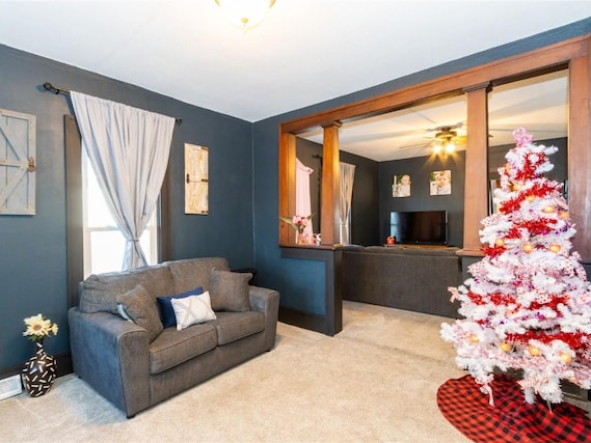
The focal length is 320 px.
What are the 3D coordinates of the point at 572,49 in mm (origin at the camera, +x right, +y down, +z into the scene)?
(2021, -1260, 2434)

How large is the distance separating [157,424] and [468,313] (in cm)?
225

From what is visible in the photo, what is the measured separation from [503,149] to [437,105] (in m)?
3.45

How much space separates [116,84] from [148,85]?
29 centimetres

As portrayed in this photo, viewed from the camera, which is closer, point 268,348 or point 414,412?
point 414,412

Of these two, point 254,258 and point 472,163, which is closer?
point 472,163

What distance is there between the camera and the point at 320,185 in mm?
5960

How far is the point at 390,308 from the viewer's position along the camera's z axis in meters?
4.81

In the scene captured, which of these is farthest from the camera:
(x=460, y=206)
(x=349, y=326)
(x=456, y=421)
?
(x=460, y=206)

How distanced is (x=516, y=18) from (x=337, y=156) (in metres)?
1.97

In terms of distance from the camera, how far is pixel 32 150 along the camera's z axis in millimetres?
2554

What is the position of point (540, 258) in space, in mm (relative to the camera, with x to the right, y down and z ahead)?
(1532, 235, 2079)

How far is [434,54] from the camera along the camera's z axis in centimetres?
284

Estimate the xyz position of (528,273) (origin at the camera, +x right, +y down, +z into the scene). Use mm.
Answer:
(1491, 334, 2128)

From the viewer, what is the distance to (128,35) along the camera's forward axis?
93.7 inches

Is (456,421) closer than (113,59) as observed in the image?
Yes

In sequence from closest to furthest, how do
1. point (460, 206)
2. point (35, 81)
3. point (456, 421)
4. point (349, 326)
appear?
point (456, 421) < point (35, 81) < point (349, 326) < point (460, 206)

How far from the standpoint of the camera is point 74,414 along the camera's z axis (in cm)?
209

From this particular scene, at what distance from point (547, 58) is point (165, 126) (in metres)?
3.46

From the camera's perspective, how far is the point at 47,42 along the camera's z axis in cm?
242

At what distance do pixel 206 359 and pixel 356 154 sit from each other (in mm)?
5665

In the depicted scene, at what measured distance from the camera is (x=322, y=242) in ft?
12.8

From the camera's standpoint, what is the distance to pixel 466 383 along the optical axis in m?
2.55
